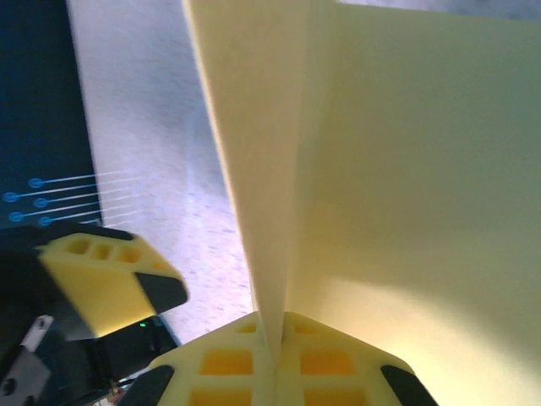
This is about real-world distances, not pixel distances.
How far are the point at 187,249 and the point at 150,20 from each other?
19.0cm

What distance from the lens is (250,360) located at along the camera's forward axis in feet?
0.220

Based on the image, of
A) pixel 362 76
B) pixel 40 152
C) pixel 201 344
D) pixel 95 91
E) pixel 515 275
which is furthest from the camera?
pixel 40 152

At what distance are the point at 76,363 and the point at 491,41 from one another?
0.439 meters

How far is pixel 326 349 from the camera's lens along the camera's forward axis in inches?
2.68

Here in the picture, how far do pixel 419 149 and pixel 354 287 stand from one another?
0.057 metres

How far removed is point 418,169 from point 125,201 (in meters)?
0.415

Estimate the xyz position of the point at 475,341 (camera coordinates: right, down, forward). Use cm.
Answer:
(6.4, 4.2, 10.2)

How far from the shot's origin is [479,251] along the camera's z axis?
97mm

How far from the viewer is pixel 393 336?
4.74 inches

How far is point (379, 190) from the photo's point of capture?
120 millimetres

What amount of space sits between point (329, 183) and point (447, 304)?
0.197ft

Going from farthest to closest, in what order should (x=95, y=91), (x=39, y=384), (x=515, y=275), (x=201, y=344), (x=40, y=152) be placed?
1. (x=40, y=152)
2. (x=95, y=91)
3. (x=39, y=384)
4. (x=515, y=275)
5. (x=201, y=344)

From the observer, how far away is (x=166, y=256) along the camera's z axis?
0.349m

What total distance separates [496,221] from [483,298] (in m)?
0.024

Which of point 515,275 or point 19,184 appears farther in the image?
point 19,184

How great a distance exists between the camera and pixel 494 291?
0.315ft

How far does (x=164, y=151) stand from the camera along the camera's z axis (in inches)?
11.47

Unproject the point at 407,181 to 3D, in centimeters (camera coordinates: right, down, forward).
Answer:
(4.6, -0.8, 11.1)

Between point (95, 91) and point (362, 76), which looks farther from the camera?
point (95, 91)

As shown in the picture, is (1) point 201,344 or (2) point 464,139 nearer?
(1) point 201,344

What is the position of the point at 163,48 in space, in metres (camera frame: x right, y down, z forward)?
(-0.082, -0.120, 0.250)

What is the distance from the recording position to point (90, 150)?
0.576 meters
